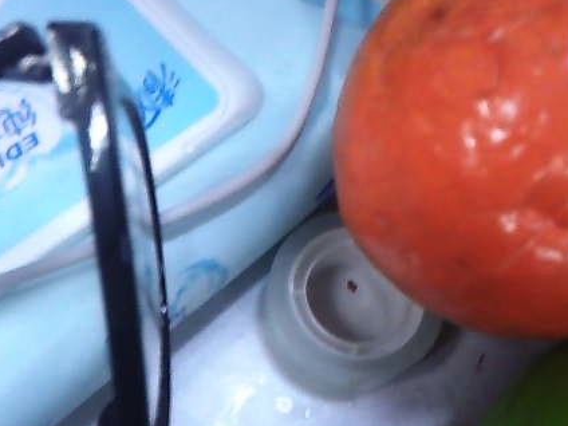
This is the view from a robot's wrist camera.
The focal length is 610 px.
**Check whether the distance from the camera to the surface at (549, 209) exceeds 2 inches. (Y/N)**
Y

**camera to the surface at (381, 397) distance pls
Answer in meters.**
0.165 meters or so.

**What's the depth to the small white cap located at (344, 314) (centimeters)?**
I'd estimate 16.4 centimeters.

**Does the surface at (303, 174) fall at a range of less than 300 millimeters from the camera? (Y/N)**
Y

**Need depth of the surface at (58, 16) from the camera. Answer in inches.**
About 6.1 inches from the camera.

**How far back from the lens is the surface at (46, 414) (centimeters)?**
About 12.6 centimeters from the camera.

